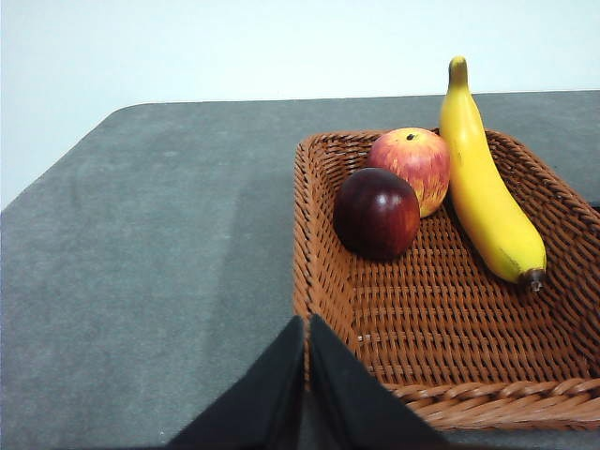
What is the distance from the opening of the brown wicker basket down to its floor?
5.4 cm.
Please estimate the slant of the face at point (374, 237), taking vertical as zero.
1 degree.
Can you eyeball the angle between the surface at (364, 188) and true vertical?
56 degrees.
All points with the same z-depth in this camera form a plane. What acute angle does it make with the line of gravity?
33 degrees.
